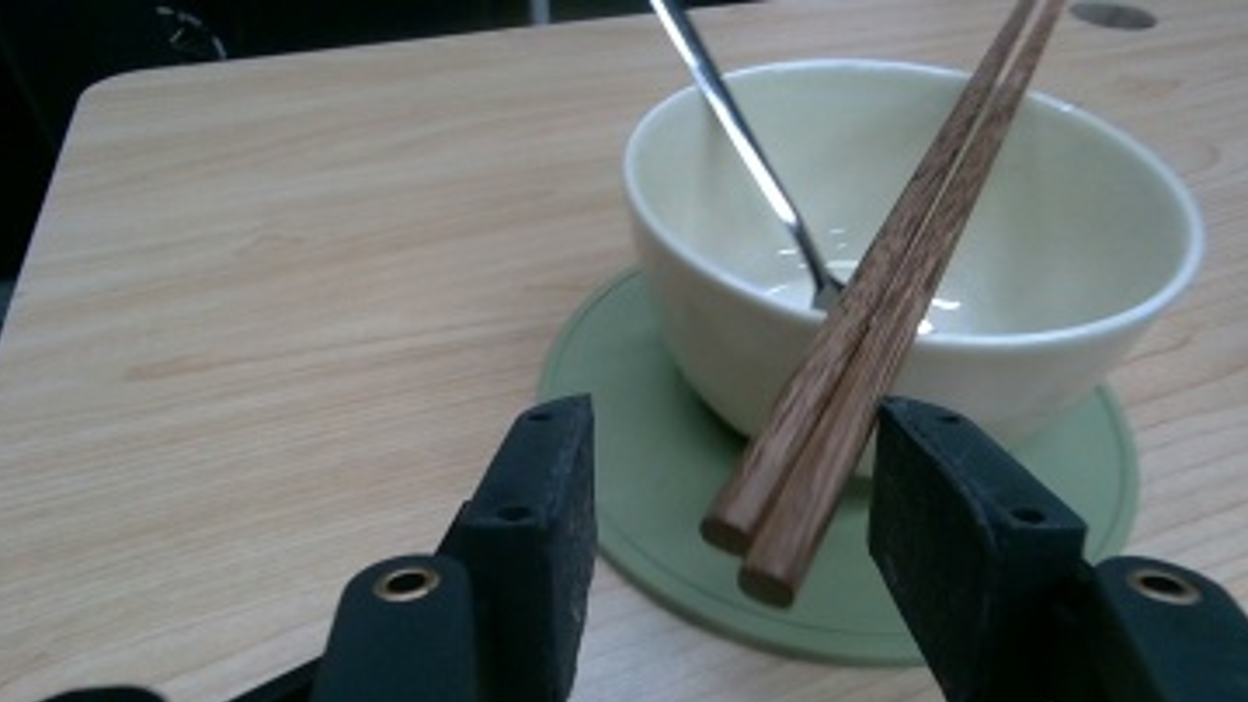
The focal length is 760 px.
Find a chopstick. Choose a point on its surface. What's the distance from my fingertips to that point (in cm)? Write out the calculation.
Where the fingertips would meet: at (725, 467), depth ≈ 11.4 cm
Chopstick: at (909, 251), depth ≈ 12.2 cm
Forward = object depth − fingertip depth = 12.2 − 11.4 = 0.8 cm
Right of the fingertips ≈ 3.0 cm
Down from the fingertips ≈ -3.4 cm
Total distance = √(forward² + right² + down²) = √(0.8² + 3.0² + (-3.4)²) = 4.6 cm
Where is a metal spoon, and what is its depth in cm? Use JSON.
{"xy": [693, 50], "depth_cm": 18.9}
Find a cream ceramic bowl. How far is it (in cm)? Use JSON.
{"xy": [1075, 255], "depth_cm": 18.4}
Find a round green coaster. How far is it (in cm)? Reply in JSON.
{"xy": [669, 450], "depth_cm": 19.2}
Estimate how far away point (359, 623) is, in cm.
6.2
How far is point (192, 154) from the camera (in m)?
0.301
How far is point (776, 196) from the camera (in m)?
0.192
